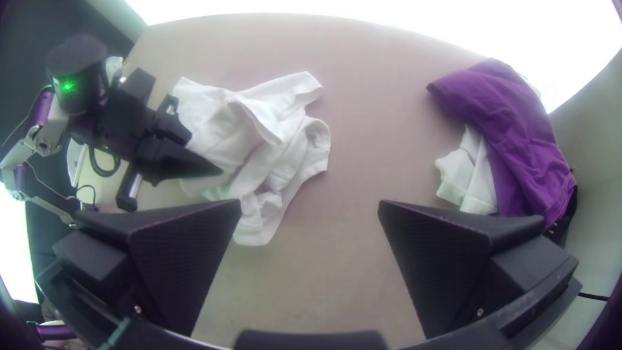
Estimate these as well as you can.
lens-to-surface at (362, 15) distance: 38.8 cm
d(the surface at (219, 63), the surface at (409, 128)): 39.1 cm
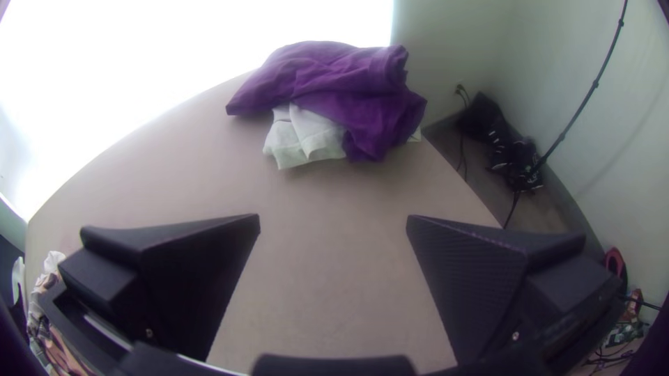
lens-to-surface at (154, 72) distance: 48.0 cm
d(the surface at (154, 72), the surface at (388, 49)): 60.1 cm
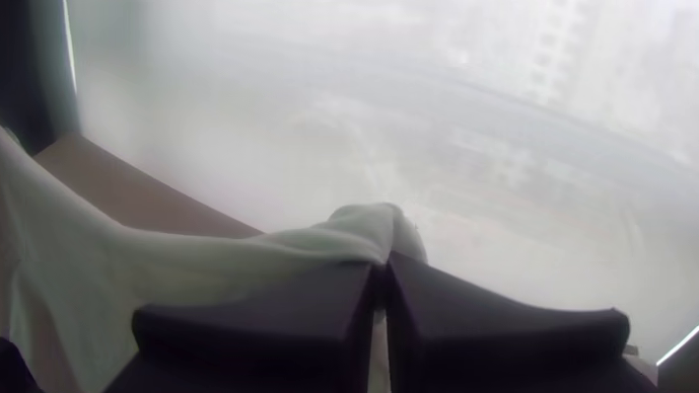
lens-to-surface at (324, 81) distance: 52.6 cm
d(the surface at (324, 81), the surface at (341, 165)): 14.6 cm
